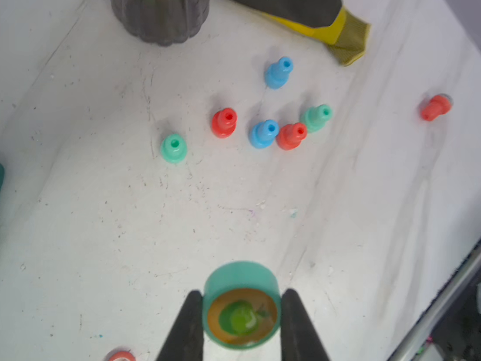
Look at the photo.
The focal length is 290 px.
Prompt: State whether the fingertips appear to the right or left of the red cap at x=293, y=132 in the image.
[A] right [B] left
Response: [B] left

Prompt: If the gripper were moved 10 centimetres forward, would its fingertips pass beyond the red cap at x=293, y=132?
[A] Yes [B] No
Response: [B] No

